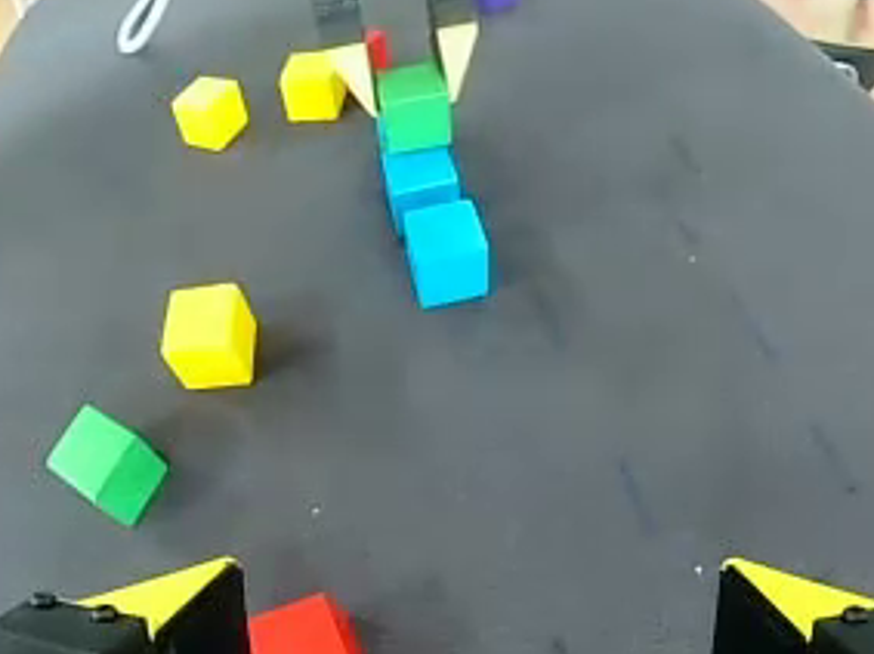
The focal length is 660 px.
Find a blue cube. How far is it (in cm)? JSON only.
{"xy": [446, 242], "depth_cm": 25.8}
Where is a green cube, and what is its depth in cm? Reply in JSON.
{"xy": [97, 458], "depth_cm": 19.8}
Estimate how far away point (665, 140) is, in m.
0.347
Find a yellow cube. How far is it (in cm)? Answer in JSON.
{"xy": [208, 331], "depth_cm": 23.1}
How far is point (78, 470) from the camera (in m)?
0.195
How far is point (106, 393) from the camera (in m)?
0.249
